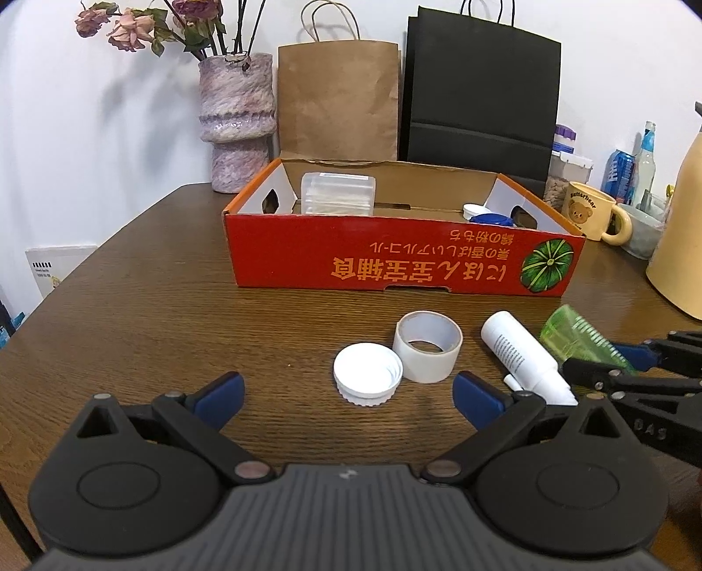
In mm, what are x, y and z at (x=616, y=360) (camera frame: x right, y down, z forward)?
(180, 45, 163)

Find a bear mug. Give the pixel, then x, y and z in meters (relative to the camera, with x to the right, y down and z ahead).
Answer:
(590, 213), at (0.400, -0.132, 0.422)

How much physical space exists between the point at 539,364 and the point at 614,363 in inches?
2.35

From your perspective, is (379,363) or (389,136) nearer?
(379,363)

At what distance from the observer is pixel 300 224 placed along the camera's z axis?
24.7 cm

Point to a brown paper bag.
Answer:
[338, 101]

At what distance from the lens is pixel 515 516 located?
41 mm

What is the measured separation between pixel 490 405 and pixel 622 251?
0.549 m

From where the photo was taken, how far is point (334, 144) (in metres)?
0.508

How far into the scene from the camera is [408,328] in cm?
22.3

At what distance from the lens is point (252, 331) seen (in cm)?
23.9

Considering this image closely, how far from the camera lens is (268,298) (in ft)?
0.902

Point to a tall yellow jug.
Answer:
(680, 246)

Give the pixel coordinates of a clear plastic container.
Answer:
(338, 193)

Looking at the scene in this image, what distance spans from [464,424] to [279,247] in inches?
7.45

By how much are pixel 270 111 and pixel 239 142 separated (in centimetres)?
7.2

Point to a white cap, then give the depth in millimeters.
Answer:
(367,374), 188 millimeters

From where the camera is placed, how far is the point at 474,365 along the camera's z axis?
21.5 cm

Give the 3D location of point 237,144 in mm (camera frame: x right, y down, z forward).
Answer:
(-182, -242, 474)

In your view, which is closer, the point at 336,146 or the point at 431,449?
the point at 431,449

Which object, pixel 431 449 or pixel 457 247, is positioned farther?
pixel 457 247

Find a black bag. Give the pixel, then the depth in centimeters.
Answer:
(481,97), 41.5 centimeters

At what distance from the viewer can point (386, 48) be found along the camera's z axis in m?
0.428
